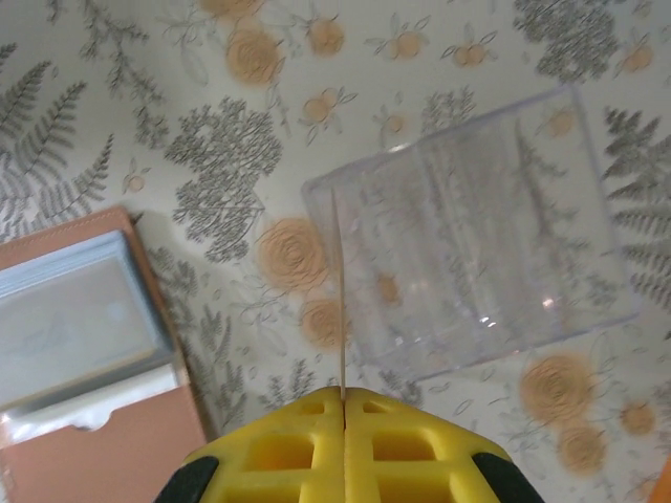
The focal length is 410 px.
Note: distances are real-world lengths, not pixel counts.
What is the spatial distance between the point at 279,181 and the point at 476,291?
0.13 m

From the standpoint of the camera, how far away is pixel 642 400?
0.802ft

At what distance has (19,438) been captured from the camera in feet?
0.69

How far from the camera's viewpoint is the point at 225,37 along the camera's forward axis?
8.33 inches

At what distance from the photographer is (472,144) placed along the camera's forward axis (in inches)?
8.84

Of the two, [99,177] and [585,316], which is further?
[585,316]

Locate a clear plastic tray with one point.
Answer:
[472,252]

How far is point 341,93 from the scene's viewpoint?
218 mm

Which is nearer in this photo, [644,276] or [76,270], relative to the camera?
[76,270]

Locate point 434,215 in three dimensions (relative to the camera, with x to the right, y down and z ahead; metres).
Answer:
(0.053, -0.020, 0.226)

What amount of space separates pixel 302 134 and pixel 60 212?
13.4 centimetres

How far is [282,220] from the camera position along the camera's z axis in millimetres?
221

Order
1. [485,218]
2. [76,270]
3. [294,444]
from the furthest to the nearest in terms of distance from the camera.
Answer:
[485,218] → [76,270] → [294,444]

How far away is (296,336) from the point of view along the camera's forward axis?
0.745ft

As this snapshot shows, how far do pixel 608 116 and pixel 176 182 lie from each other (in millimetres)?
242

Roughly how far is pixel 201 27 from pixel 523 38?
17.3 cm

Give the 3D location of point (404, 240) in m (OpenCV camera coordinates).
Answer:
(0.036, -0.006, 0.227)

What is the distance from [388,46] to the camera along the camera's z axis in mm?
217
